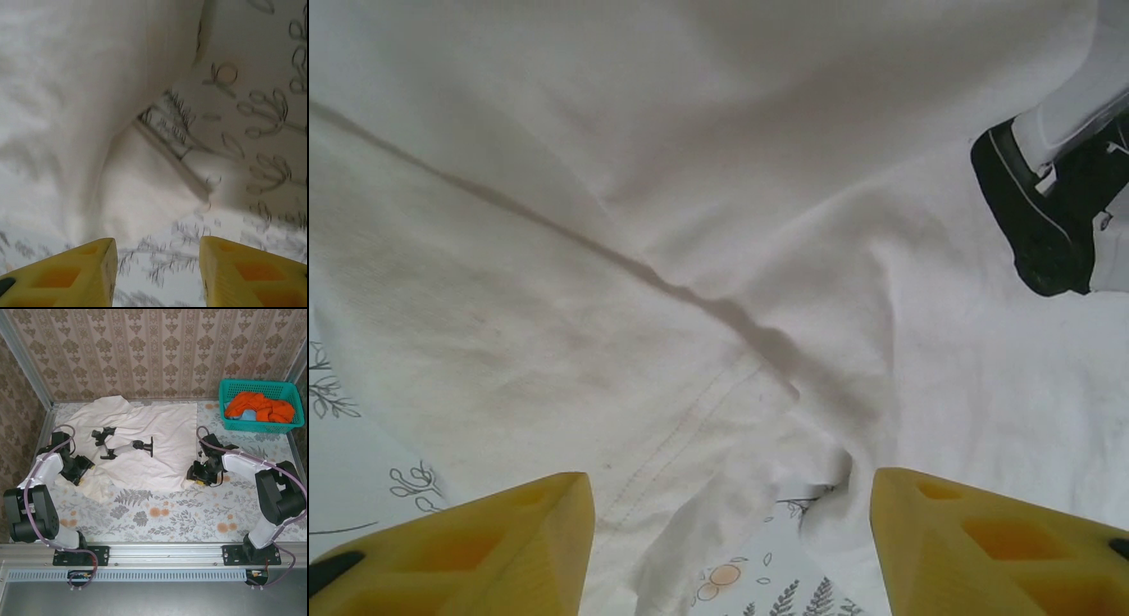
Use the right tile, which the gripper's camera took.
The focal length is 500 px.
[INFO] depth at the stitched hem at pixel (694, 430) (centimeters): 16
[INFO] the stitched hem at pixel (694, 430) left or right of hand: left
